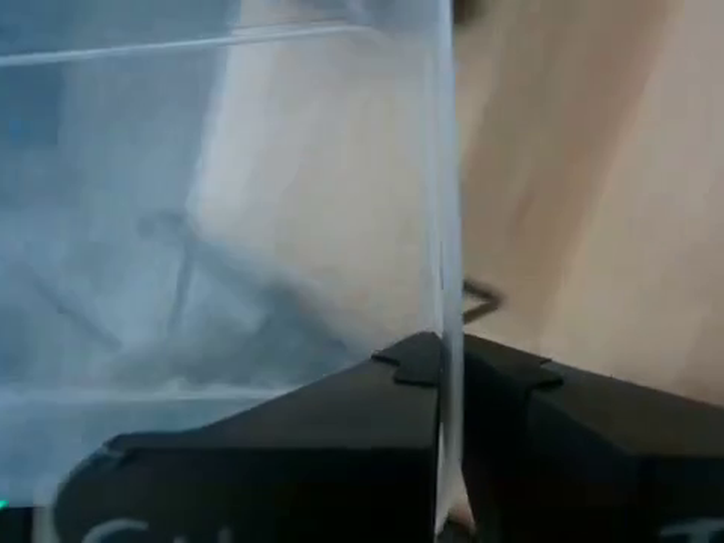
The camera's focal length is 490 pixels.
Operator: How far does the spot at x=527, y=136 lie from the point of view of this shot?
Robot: 36.6 cm or so.
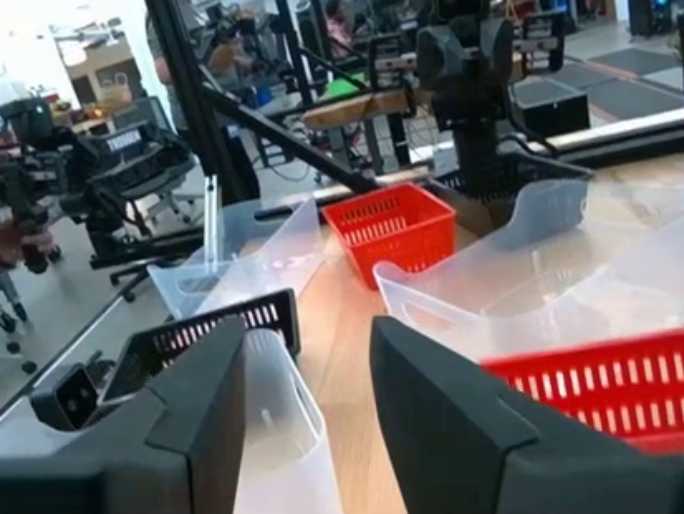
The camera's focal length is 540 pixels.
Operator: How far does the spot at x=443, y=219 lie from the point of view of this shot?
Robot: 55.1 cm or so.
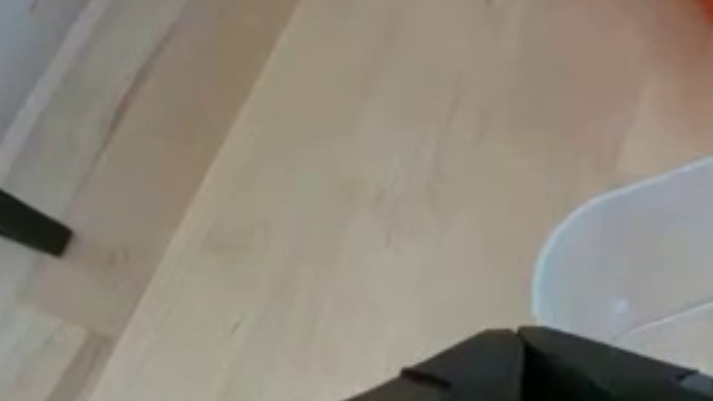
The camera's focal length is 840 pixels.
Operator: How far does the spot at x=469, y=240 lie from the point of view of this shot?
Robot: 26.9 cm or so.
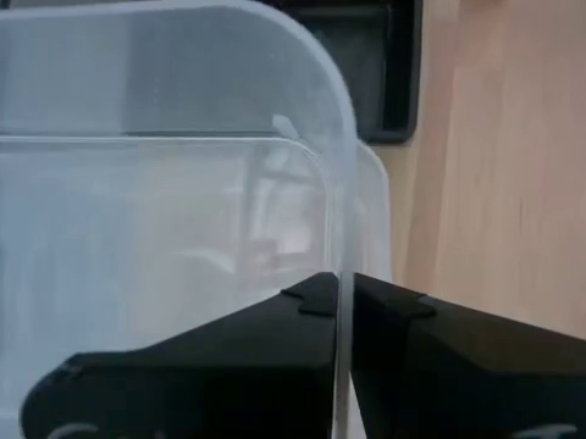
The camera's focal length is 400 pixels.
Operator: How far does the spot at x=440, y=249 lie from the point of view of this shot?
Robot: 36.4 cm or so.
